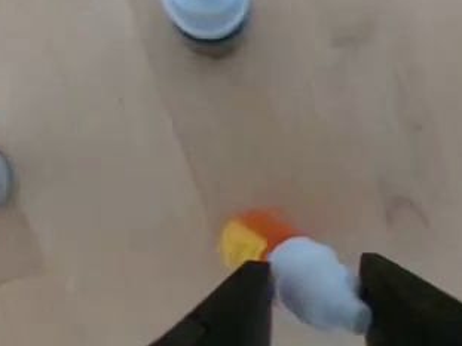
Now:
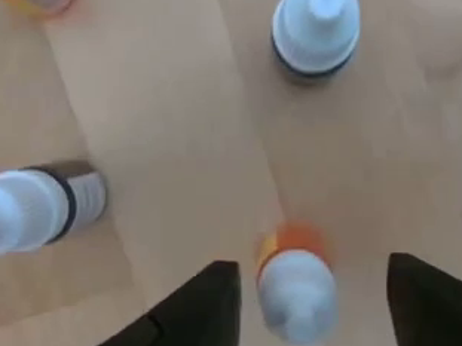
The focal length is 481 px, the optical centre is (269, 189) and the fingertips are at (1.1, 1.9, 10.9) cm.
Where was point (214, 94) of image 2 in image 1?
[118, 68]
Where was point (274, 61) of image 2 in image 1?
[179, 32]
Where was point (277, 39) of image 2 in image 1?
[166, 4]
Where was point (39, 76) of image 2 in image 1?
out of view
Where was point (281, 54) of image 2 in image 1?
[174, 20]
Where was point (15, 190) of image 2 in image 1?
out of view
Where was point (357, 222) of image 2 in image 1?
[273, 193]
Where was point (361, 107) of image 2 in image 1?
[270, 77]
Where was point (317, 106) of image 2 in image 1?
[224, 77]
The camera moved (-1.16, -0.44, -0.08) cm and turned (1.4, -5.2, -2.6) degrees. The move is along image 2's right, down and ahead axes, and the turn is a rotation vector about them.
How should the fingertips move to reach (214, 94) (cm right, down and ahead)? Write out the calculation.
Same point in image 1: (118, 68)
Lens distortion: small
Without the rotation = (118, 68) rotated by (-1.4, 5.2, 2.6) degrees = (171, 78)
Disparity in x = 171 - 214 = -43 px
Pixels from centre = 171 - 269 = -98 px
Depth = (focal length × move right - pixels from centre × move ahead) / disparity = (481 × (-1.16) - (-98) × (-0.08)) / (-43) = (-557.96 - 7.84) / (-43) = -565.8 / (-43) = 13.2 cm
Right of the camera = (x - centre x) × depth / focal length = (214 - 269) × 13.2 / 481 = -1.5 cm
Down from the camera = (y - centre y) × depth / focal length = (94 - 189) × 13.2 / 481 = -2.6 cm
Offset = (right, down, depth) - fingertips = (-1.5, -2.6, 13.2) - (1.1, 1.9, 10.9) = (-2.6, -4.5, 2.3) cm
Between the fingers? no
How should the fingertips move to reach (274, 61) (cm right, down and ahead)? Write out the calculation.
Same point in image 1: (179, 32)
Lens distortion: small
Without the rotation = (179, 32) rotated by (-1.4, 5.2, 2.6) degrees = (231, 44)
Disparity in x = 231 - 274 = -43 px
Pixels from centre = 231 - 269 = -38 px
Depth = (focal length × move right - pixels from centre × move ahead) / disparity = (481 × (-1.16) - (-38) × (-0.08)) / (-43) = (-557.96 - 3.04) / (-43) = -561 / (-43) = 13.0 cm
Right of the camera = (x - centre x) × depth / focal length = (274 - 269) × 13.0 / 481 = 0.1 cm
Down from the camera = (y - centre y) × depth / focal length = (61 - 189) × 13.0 / 481 = -3.5 cm
Offset = (right, down, depth) - fingertips = (0.1, -3.5, 13.0) - (1.1, 1.9, 10.9) = (-1.0, -5.4, 2.1) cm
Between the fingers? no
